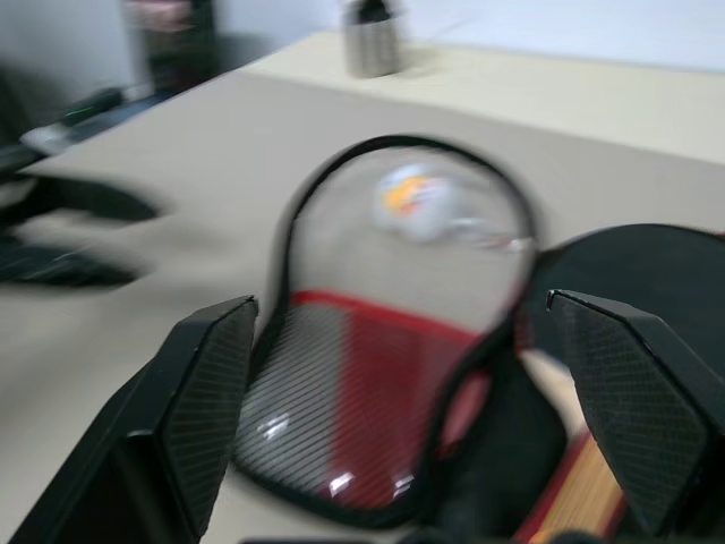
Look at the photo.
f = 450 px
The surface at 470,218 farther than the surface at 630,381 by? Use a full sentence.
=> Depth-wise, the surface at 470,218 exceeds the surface at 630,381 by 27.5 centimeters.
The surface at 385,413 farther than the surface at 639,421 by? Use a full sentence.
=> Depth-wise, the surface at 385,413 exceeds the surface at 639,421 by 16.5 centimeters.
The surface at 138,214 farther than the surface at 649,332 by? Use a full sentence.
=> Depth-wise, the surface at 138,214 exceeds the surface at 649,332 by 17.5 centimeters.
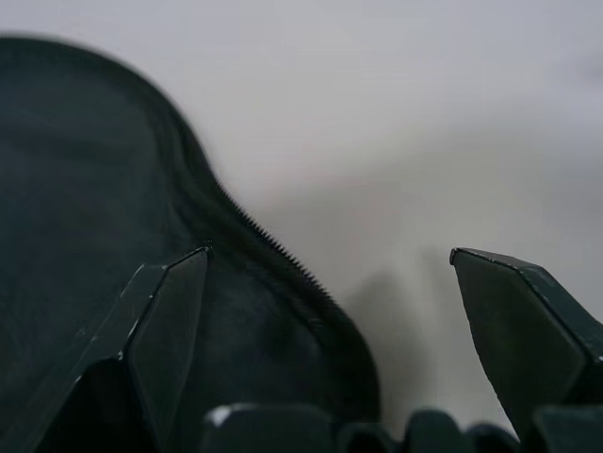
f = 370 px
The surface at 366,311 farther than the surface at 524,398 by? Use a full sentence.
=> Depth-wise, the surface at 366,311 exceeds the surface at 524,398 by 4.7 centimeters.
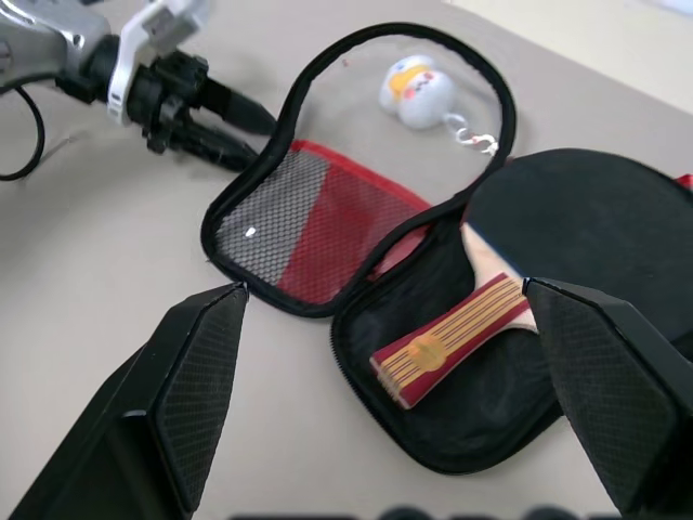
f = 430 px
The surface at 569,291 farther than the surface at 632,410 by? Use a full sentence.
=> Depth-wise, the surface at 569,291 exceeds the surface at 632,410 by 2.1 centimeters.
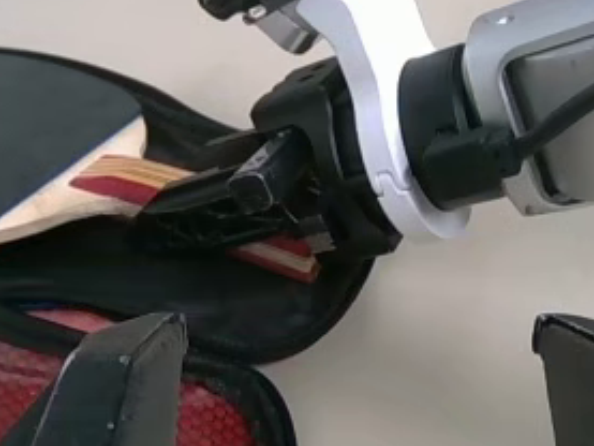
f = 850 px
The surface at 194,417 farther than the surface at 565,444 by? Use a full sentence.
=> Depth-wise, the surface at 194,417 exceeds the surface at 565,444 by 15.3 centimeters.
